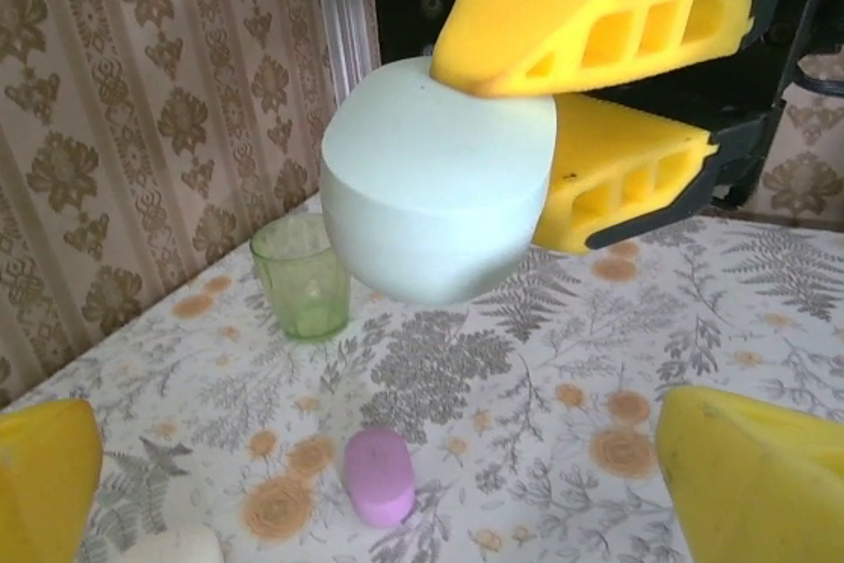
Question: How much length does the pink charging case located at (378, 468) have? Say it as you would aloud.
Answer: six centimetres

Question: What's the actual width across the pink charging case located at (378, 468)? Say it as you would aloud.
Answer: four centimetres

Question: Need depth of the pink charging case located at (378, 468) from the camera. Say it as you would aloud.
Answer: thirty-five centimetres

